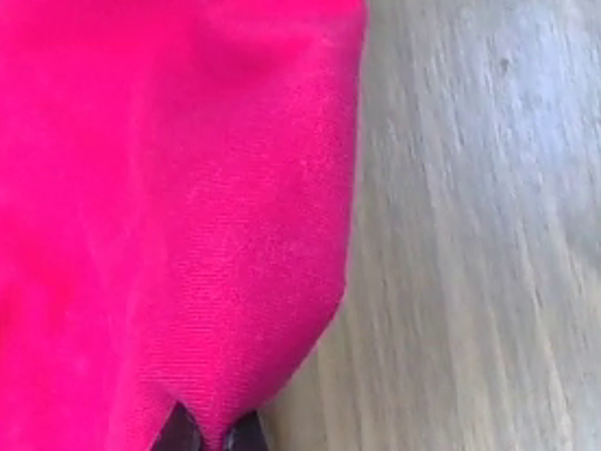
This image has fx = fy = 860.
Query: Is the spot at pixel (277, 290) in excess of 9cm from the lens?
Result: yep
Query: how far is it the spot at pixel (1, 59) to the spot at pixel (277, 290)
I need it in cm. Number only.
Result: 16.2
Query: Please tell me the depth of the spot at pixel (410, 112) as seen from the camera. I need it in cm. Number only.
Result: 25.8
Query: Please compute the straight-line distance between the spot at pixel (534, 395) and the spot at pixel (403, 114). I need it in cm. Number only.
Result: 9.0
